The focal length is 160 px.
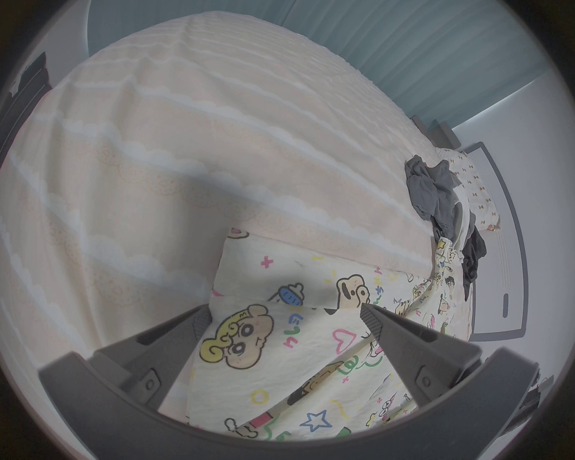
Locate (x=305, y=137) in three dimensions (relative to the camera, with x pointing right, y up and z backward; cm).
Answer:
(2.2, 11.0, -16.6)

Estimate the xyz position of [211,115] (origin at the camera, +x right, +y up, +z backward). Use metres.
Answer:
(-0.073, 0.111, -0.120)

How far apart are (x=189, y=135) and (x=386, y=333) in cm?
19.5

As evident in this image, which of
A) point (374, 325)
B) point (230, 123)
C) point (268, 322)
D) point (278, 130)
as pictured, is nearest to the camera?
point (374, 325)

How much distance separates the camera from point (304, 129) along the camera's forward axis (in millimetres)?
169

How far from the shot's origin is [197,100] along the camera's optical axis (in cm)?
11.7

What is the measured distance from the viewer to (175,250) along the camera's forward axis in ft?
0.281

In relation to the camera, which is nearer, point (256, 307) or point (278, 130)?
point (256, 307)

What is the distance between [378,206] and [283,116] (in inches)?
6.72

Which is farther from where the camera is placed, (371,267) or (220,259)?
(371,267)

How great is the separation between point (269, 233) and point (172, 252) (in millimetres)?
68

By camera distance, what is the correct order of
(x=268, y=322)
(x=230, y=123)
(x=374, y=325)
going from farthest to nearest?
(x=230, y=123) → (x=268, y=322) → (x=374, y=325)

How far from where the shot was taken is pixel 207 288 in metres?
0.088

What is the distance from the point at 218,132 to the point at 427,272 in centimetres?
38.7

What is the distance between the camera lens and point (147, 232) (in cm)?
7.9

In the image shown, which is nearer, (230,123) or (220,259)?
(220,259)

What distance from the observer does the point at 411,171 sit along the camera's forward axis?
0.295 m

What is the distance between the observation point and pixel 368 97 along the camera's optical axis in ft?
1.260

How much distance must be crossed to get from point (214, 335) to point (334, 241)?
0.122 meters

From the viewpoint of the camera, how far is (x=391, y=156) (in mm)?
281

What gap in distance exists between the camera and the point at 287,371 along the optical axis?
86 mm

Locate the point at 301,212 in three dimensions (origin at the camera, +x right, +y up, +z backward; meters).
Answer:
(0.012, 0.015, -0.134)

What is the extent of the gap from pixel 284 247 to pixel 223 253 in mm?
45
